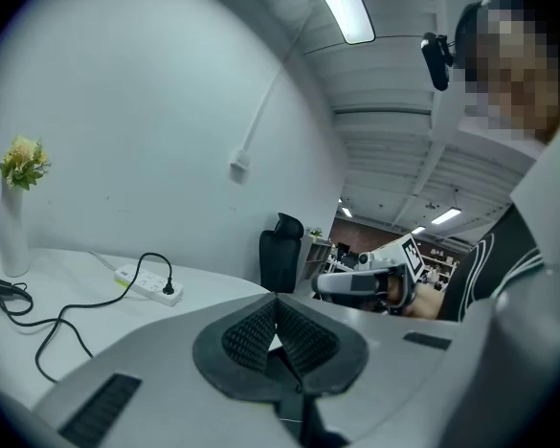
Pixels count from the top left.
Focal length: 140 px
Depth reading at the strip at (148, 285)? 330 mm
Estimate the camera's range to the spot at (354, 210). 4303 mm
